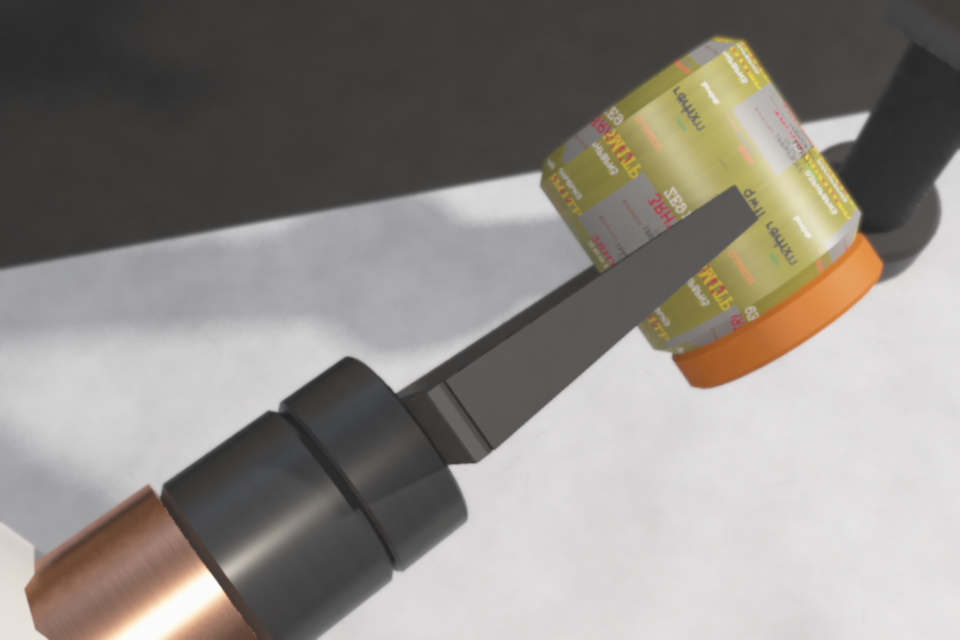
Assess if point (40,540) is at a larger distance from the camera than the jar at (688,164). Answer: Yep.
farther from camera: point (938,139) than point (766,281)? Answer: Yep.
How far is it from the jar at (688,164) over to point (825,135)? Answer: 365 mm.
How far apart, point to point, are point (261,635) and point (938,139)? Answer: 388 mm.
How far apart are point (864,163) and point (766,281) in real space, point to point? Answer: 255 mm.
In the actual world, point (880,187) is how far from point (40,540)? Answer: 468 mm.
1000 mm: is point (864,163) farther than that from the camera? Answer: Nope.
